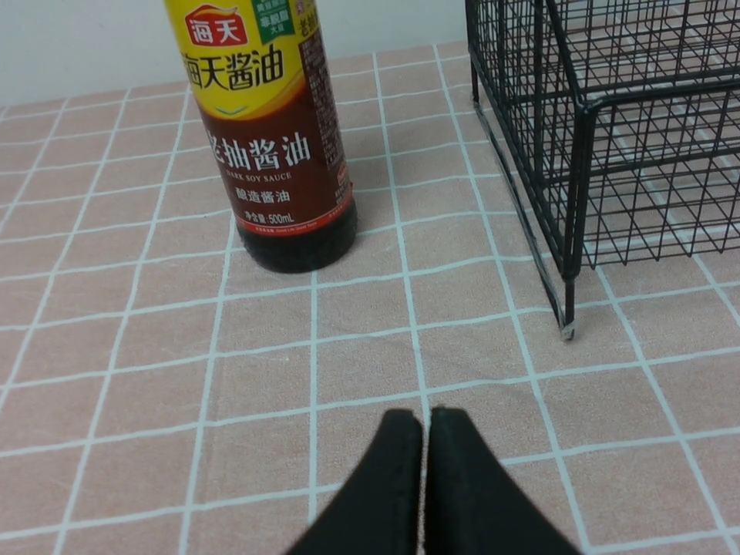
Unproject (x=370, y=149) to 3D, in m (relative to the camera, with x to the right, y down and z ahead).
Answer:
(0.000, -0.086, 0.470)

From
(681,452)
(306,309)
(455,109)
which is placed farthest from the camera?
(455,109)

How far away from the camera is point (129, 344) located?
14.25 inches

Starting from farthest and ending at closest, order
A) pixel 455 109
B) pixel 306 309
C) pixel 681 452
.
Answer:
pixel 455 109 → pixel 306 309 → pixel 681 452

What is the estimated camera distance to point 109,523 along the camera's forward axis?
0.29 meters

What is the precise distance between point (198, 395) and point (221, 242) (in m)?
0.11

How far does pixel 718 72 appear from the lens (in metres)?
0.45

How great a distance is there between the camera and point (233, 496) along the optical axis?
0.954 feet

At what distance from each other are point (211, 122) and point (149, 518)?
17.5 centimetres

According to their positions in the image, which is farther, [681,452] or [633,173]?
[633,173]

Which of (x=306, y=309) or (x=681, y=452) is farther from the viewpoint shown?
(x=306, y=309)

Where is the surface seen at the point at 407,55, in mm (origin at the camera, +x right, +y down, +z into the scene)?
(30, -179, 563)

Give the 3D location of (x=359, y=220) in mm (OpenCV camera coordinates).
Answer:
(-6, -34, 415)

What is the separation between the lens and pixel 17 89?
22.46 inches

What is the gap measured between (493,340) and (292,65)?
15.7 cm

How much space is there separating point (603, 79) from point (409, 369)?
0.29 meters

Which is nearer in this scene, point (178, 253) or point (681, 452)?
point (681, 452)

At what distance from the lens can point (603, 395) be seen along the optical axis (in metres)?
0.30

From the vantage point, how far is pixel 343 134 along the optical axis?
19.12 inches

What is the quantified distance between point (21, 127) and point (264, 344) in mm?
322

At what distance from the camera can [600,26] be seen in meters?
0.54

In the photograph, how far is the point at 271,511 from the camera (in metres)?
0.28

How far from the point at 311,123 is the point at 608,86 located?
25.6 cm
